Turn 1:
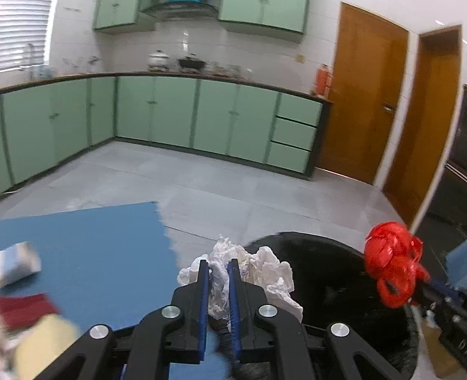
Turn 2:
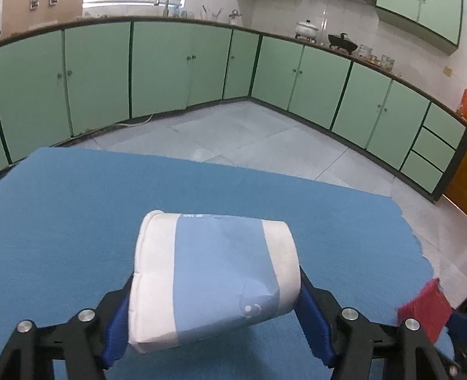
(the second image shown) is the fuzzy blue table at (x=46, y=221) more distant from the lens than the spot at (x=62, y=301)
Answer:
yes
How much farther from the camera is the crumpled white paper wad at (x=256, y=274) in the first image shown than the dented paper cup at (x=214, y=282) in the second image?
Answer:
3.1 cm
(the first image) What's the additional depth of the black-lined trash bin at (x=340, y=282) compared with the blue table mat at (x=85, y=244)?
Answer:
8.3 cm
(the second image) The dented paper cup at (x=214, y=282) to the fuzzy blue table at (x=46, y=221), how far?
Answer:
19.1 cm
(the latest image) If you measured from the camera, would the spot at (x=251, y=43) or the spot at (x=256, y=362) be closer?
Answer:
the spot at (x=256, y=362)
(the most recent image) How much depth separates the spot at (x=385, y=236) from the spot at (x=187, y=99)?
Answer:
146.4 cm
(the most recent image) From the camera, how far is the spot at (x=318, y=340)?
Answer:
6.6 cm
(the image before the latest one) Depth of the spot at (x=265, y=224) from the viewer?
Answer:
134.3 cm
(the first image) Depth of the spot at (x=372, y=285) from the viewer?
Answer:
35.5 cm
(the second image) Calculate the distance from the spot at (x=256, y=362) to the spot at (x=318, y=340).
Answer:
7.9 cm
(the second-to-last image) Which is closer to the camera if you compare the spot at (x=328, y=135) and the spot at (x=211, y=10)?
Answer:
the spot at (x=211, y=10)
